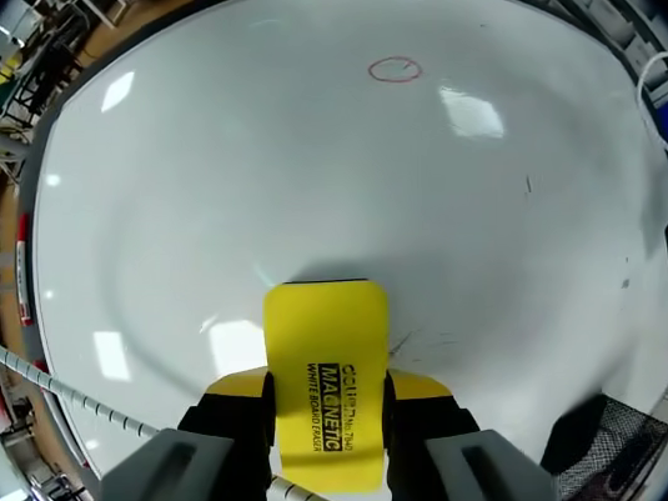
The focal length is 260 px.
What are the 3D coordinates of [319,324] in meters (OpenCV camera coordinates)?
(-0.005, 0.027, 0.093)

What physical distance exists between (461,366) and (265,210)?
0.131 meters

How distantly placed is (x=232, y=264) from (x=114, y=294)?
0.326ft

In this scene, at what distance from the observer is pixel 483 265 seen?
0.122m

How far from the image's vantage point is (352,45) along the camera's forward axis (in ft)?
0.452

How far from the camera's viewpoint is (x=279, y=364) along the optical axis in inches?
3.58

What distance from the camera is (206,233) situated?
0.130m

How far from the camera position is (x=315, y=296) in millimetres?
94

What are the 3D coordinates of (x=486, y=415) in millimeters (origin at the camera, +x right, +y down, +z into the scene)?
(91, 96, 113)

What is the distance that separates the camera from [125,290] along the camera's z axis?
130 millimetres

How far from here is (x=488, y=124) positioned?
0.129 metres

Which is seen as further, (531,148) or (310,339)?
(531,148)

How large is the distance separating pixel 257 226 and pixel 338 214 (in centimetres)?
4.1

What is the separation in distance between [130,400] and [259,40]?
0.915 feet

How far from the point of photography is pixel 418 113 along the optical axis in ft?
0.430

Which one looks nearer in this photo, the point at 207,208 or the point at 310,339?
the point at 310,339

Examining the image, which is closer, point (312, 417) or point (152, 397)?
point (312, 417)

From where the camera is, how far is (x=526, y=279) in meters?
0.120

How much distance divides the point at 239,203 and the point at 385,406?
4.64 inches

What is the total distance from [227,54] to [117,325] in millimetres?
208

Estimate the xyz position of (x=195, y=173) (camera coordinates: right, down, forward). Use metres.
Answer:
(-0.081, -0.046, 0.134)
